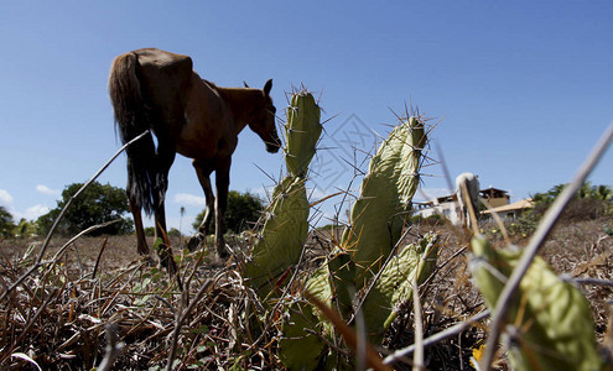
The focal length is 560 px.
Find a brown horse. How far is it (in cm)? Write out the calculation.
Position in the image: (181, 132)
Endpoints: (164, 51), (221, 256)
Apparent size = √((221 − 164)² + (256 − 51)²) = 213 px
Physical size ≈ 145.0 cm
Distance = focal length × physical size / apparent size = 560 × 145.0 / 213 = 381.2 cm
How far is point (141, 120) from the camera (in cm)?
350.0
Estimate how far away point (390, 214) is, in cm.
136.7
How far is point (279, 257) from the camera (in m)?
1.405
